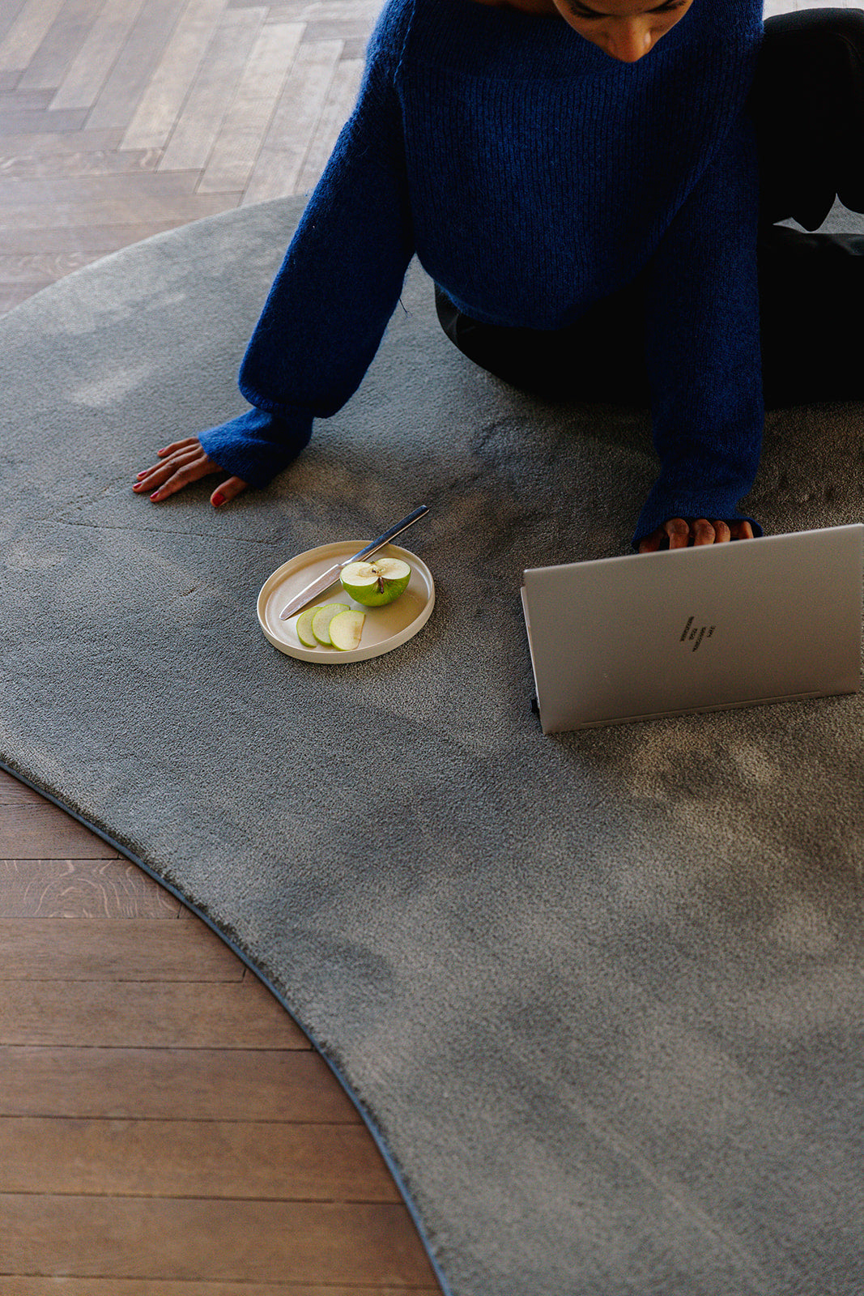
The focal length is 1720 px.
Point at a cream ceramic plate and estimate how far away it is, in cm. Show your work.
Pixel: (376, 621)
Edges: (258, 606), (434, 603)
Apparent size = √((434 − 258)² + (606 − 603)²) = 176 px
True size ≈ 19.3 cm
Distance = focal length × true size / apparent size = 1720 × 19.3 / 176 = 188.6 cm
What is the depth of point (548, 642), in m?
1.646
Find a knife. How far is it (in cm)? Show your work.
Pixel: (338, 567)
Edges: (278, 615), (427, 505)
Apparent size = √((427 − 278)² + (615 − 505)²) = 185 px
True size ≈ 20.4 cm
Distance = focal length × true size / apparent size = 1720 × 20.4 / 185 = 189.7 cm
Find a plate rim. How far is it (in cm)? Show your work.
Pixel: (351, 652)
Edges: (258, 617), (434, 596)
Apparent size = √((434 − 258)² + (617 − 596)²) = 177 px
True size ≈ 19.0 cm
Distance = focal length × true size / apparent size = 1720 × 19.0 / 177 = 184.6 cm
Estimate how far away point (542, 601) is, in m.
1.618
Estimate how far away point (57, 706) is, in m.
1.850
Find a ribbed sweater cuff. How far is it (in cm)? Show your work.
Pixel: (689, 509)
Edges: (640, 515), (753, 517)
Apparent size = √((753 − 640)² + (517 − 515)²) = 113 px
True size ≈ 11.8 cm
Distance = focal length × true size / apparent size = 1720 × 11.8 / 113 = 179.6 cm
